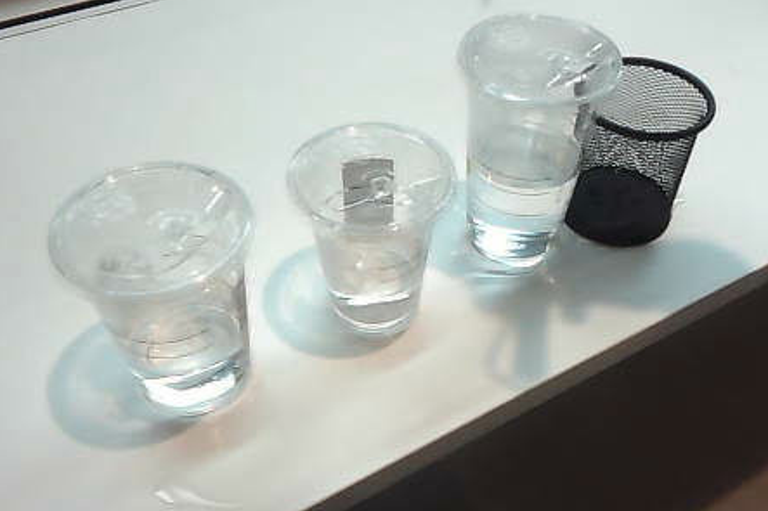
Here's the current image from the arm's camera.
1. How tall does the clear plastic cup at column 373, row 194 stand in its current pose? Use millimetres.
It's 111 millimeters tall.
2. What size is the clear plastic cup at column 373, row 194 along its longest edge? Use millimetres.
Probably 115 millimeters.
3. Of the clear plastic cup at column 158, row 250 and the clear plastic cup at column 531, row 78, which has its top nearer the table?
It's the clear plastic cup at column 158, row 250.
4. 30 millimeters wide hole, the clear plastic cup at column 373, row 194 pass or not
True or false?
false
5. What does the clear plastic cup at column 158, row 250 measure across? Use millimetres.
I'd say 92 millimeters.
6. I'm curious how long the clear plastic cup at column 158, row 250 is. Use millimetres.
Probably 138 millimeters.
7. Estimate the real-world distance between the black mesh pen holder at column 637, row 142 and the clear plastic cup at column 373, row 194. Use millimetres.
~189 millimeters
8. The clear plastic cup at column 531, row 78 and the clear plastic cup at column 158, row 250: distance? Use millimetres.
Roughly 227 millimeters.
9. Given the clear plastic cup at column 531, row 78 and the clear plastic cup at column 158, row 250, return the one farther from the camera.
Looks like the clear plastic cup at column 531, row 78.
